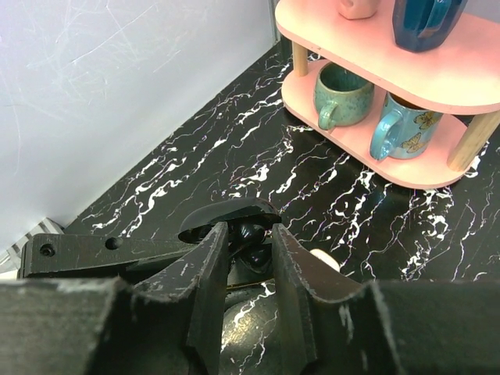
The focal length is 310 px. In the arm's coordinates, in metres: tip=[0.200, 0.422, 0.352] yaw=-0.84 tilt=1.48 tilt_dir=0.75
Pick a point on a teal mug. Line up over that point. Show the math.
Teal mug: at (342, 93)
Going straight down, the gripper lands at: (249, 231)
Offset right in the image ≈ 0.108 m
Offset up in the image ≈ 0.344 m
Image right, in the arm's axes = (cos(yaw), sin(yaw)) = (cos(-0.84), sin(-0.84)) = (0.667, -0.745)
Image up, in the arm's axes = (-sin(yaw), cos(yaw)) = (0.745, 0.667)
Move = offset right × image right + offset up × image up = 0.108 × (0.667, -0.745) + 0.344 × (0.745, 0.667) = (0.328, 0.149) m
Target = tip + move = (0.200, 0.422) + (0.328, 0.149) = (0.528, 0.571) m
Distance to move = √(0.328² + 0.149²) = 0.360 m
Lined up before moving (within 0.02 m)? 0.360 ≥ 0.02, so no
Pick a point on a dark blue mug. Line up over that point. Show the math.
Dark blue mug: at (423, 23)
Going straight down, the gripper lands at: (249, 231)
Offset right in the image ≈ 0.189 m
Offset up in the image ≈ 0.294 m
Image right, in the arm's axes = (cos(yaw), sin(yaw)) = (cos(-0.84), sin(-0.84)) = (0.667, -0.745)
Image up, in the arm's axes = (-sin(yaw), cos(yaw)) = (0.745, 0.667)
Move = offset right × image right + offset up × image up = 0.189 × (0.667, -0.745) + 0.294 × (0.745, 0.667) = (0.345, 0.055) m
Target = tip + move = (0.200, 0.422) + (0.345, 0.055) = (0.545, 0.477) m
Distance to move = √(0.345² + 0.055²) = 0.349 m
Lined up before moving (within 0.02 m)? 0.349 ≥ 0.02, so no
